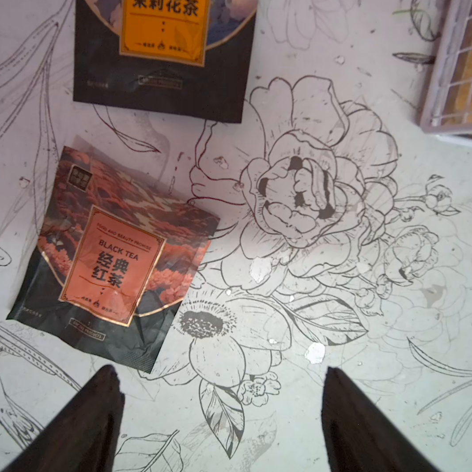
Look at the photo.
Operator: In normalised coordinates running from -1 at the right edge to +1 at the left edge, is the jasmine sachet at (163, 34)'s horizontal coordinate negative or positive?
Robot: positive
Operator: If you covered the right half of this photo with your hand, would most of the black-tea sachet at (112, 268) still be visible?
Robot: yes
